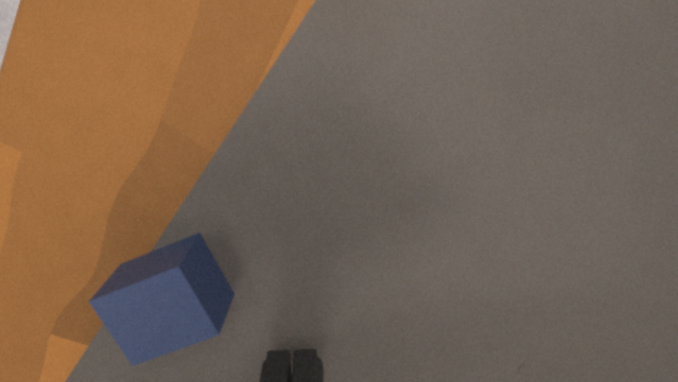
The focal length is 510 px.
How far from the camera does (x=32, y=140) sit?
120 mm

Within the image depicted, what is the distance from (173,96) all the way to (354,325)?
7.3 cm

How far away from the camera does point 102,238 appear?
0.421 feet

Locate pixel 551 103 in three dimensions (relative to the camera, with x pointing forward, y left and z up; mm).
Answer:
(114, -47, 19)

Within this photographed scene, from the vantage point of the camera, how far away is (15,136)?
119 millimetres

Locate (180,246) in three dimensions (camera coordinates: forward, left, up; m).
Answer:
(0.122, 0.038, -0.013)

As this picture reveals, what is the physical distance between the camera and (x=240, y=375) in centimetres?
14.2

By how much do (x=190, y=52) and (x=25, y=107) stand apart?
4.1cm

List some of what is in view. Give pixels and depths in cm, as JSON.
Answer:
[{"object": "block", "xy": [164, 300], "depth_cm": 11.3}]

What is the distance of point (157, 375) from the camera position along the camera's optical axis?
0.142 m

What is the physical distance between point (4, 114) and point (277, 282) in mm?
75

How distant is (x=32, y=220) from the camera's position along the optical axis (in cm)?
12.7

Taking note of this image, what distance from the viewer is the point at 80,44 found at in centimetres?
11.2

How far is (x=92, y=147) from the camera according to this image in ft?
0.394
